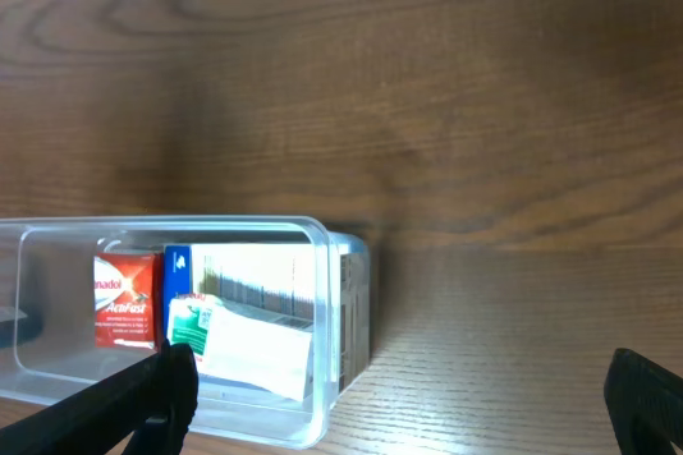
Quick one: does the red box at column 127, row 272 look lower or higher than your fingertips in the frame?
higher
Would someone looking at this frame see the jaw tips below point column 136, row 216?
yes
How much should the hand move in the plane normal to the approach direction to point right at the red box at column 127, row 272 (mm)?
219 mm left, 97 mm down
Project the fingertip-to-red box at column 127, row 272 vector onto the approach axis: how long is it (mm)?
211 mm
